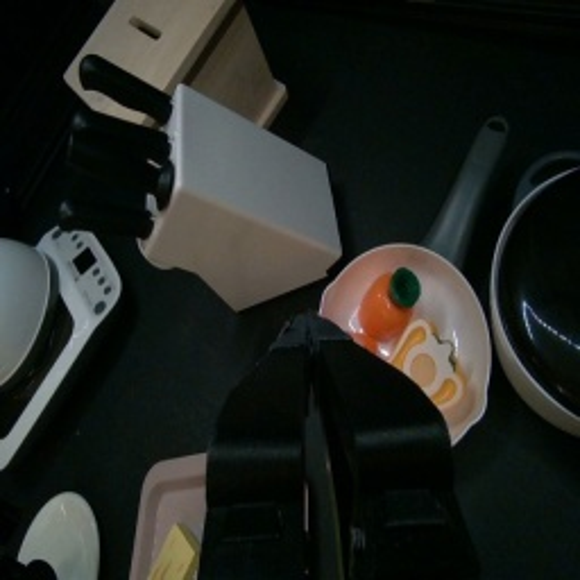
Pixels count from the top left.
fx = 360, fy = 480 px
the white knife block at [236, 216] z-depth - 10.5 inches
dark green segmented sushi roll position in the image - No dark green segmented sushi roll in this image
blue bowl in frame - NO
